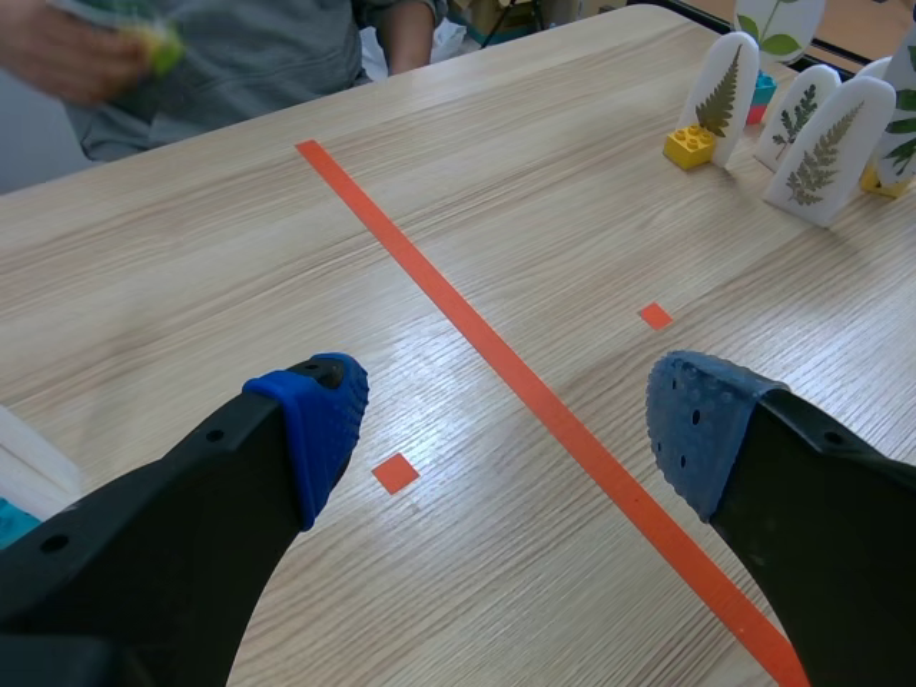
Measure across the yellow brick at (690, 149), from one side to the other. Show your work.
Physical size ≈ 3.6 cm
Edges: (684, 129), (696, 165)
Size in the image = √((696 − 684)² + (165 − 129)²) = 38 px
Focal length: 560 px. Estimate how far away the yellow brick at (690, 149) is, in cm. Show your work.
Depth = focal length × physical size ÷ size in the image = 560 × 3.6 ÷ 38 = 53.1 cm
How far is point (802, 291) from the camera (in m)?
0.432
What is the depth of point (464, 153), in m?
0.520
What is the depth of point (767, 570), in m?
0.096
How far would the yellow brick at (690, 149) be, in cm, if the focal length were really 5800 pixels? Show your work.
Depth = focal length × physical size ÷ size in the image = 5800 × 3.6 ÷ 38 = 549.5 cm
